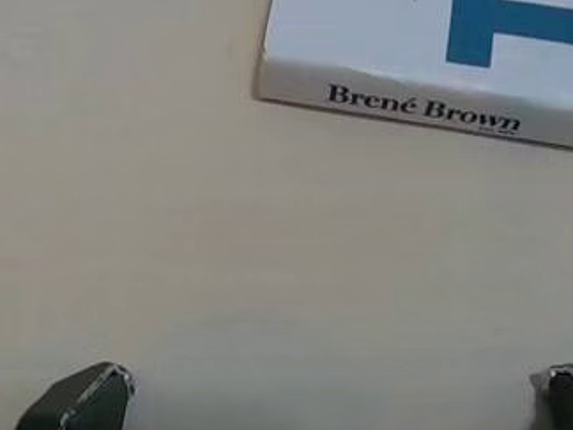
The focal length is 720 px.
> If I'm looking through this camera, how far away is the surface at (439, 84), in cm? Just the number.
13.0
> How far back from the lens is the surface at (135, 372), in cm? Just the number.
11.5
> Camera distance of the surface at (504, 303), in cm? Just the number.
12.1
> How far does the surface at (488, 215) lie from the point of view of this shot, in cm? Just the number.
12.9
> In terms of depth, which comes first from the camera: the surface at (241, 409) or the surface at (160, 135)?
surface at (241, 409)
